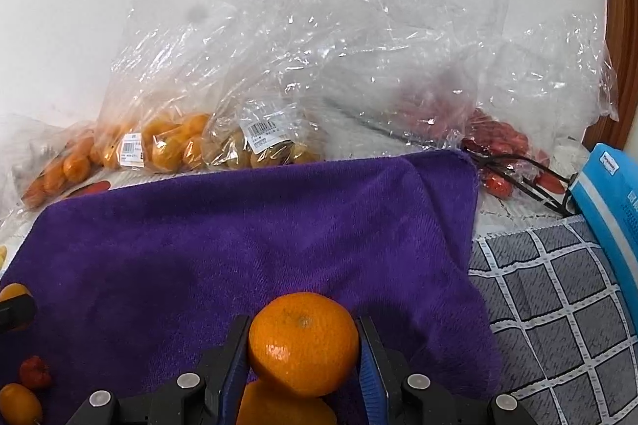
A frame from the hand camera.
(1) If the yellow fruit at pixel (274, 420) stays put, does the purple towel at pixel (139, 277) need a nudge closer to the camera or farther from the camera to meet it?
Solution: closer
(2) Against the oval orange fruit at pixel (302, 337), is the purple towel at pixel (139, 277) positioned right or left in this shot?
Solution: left
(3) If a person carried the oval orange fruit at pixel (302, 337) to the purple towel at pixel (139, 277), would they be moving it farther from the camera or closer to the camera?
Solution: farther
(4) which direction does the purple towel at pixel (139, 277) need to be dragged to reach the yellow fruit at pixel (274, 420), right or left?
Solution: right
(5) If the robot picked up the oval orange fruit at pixel (302, 337), which way would it have to carry it in the image to reach the yellow fruit at pixel (274, 420), down or up?
Solution: down
